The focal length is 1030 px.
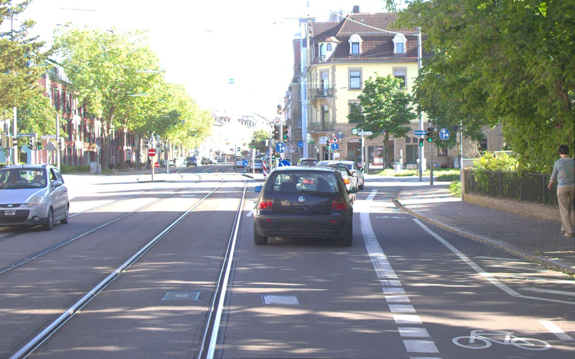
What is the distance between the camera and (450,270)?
14.2 m

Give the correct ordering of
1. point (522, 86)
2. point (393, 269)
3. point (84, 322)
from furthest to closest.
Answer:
point (522, 86)
point (393, 269)
point (84, 322)

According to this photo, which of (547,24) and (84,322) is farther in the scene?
(547,24)

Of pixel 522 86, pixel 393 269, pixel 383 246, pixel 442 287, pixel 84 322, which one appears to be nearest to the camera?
pixel 84 322

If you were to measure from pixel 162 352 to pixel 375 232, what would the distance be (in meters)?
13.4

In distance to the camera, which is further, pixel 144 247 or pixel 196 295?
pixel 144 247

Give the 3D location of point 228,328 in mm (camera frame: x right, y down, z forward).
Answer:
(-518, 1363, 9218)

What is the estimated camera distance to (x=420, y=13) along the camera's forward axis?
21.4 metres

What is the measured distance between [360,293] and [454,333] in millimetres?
2574

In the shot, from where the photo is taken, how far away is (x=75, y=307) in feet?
34.7

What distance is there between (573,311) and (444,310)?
4.31 feet

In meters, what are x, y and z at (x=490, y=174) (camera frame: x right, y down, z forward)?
(6.15, -0.03, 30.80)

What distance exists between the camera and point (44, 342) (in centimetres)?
878

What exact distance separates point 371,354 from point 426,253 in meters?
8.73

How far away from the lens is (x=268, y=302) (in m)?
10.9

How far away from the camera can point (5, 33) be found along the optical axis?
50982 mm

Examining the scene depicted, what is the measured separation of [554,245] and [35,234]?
10384 mm

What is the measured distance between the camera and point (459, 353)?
27.0ft

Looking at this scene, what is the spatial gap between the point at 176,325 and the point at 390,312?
2222mm

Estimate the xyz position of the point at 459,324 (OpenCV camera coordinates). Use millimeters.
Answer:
(1642, 1396, 9697)

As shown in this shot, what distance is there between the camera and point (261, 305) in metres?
10.6

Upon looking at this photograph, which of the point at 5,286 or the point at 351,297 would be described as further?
the point at 5,286

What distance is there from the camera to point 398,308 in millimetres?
10539
